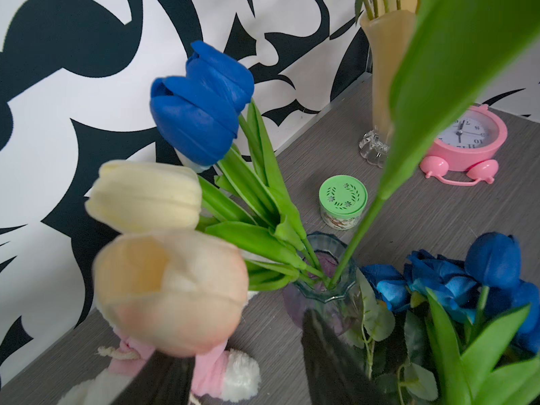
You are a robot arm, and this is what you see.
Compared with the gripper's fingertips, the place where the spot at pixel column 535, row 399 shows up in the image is lower.
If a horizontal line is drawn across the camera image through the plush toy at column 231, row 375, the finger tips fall above it.
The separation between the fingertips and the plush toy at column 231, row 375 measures 217 mm.
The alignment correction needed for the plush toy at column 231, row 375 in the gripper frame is 16 mm left and 201 mm down.
